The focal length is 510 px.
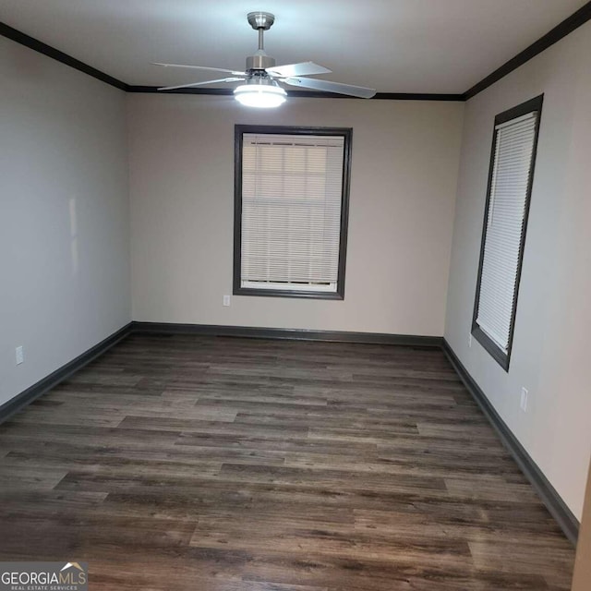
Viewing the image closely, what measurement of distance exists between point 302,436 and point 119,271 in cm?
274

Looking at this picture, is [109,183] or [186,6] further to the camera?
[109,183]

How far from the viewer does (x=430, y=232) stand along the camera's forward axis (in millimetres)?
5051

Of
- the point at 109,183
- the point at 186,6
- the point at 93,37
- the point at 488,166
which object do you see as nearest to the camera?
the point at 186,6

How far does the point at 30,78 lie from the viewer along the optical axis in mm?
3365

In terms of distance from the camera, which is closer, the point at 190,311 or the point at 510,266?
the point at 510,266

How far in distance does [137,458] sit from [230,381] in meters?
1.29

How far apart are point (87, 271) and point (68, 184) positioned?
2.49 ft

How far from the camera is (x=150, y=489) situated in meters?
2.63

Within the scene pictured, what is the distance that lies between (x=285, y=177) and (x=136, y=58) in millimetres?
1783

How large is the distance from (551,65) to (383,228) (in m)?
2.36

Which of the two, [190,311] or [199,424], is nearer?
[199,424]

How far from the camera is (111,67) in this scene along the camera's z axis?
411 cm

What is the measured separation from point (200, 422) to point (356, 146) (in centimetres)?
302

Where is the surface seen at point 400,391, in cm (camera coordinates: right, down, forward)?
(83, 76, 407)

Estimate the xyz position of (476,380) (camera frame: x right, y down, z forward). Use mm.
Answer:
(1410, 667, 4000)

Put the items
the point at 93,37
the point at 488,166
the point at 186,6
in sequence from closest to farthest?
the point at 186,6 < the point at 93,37 < the point at 488,166

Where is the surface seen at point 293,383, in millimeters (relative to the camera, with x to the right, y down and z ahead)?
(-19, 714, 4145)

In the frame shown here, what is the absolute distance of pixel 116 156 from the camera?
482 cm

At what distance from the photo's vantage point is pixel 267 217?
16.9 feet

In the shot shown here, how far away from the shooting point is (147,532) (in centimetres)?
231

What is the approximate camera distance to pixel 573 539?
2.29 metres

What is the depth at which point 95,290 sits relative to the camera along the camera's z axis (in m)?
4.52
